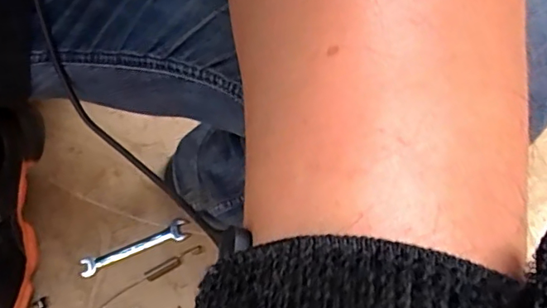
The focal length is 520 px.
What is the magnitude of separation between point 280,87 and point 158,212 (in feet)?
1.761

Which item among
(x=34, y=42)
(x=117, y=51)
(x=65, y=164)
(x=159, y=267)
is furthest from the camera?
(x=65, y=164)

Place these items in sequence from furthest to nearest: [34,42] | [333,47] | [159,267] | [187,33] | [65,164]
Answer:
[65,164] > [159,267] > [34,42] > [187,33] > [333,47]

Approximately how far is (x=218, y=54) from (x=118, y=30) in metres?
0.094

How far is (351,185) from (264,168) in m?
0.021

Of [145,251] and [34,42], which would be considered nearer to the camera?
[34,42]

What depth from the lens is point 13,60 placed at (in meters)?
0.349

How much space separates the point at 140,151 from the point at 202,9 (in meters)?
0.429

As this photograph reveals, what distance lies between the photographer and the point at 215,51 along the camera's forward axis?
24.3 cm

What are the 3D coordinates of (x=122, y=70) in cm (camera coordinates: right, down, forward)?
(-9.5, -5.2, 31.5)

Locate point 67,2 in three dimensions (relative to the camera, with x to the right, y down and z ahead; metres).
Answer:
(-0.136, -0.100, 0.325)

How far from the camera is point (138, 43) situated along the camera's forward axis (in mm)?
291

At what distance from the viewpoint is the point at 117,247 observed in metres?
0.606

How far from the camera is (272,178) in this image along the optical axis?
0.312ft

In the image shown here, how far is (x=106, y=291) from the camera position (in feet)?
1.925

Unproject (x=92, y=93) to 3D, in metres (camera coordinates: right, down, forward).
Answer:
(-0.135, -0.045, 0.372)

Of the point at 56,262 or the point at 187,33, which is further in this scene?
the point at 56,262

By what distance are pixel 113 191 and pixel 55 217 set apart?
76 millimetres

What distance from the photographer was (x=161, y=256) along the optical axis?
1.972ft

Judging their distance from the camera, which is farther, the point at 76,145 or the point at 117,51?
the point at 76,145

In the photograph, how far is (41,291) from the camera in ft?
1.898

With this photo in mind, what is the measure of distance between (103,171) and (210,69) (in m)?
0.435

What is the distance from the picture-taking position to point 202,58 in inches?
10.00
